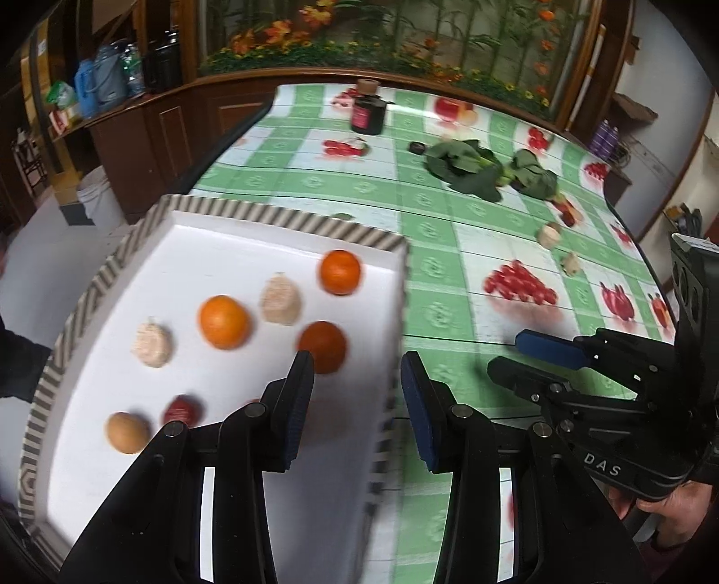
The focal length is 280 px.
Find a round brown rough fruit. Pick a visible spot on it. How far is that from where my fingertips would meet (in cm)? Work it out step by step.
Where the fingertips would meet: pixel (355, 366), depth: about 13.1 cm
Round brown rough fruit: pixel (323, 339), depth: about 15.2 cm
Ahead = object depth - fingertip depth = 15.2 - 13.1 = 2.1 cm
Right of the fingertips: about -1.8 cm
Down from the fingertips: about -0.9 cm
Total distance = sqrt(ahead^2 + right^2 + down^2) = sqrt(2.1^2 + (-1.8)^2 + (-0.9)^2) = 2.9 cm
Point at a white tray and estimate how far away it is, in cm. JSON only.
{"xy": [193, 256], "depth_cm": 20.8}
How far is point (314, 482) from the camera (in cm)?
12.8
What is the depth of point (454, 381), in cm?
17.7
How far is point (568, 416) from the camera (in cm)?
9.3
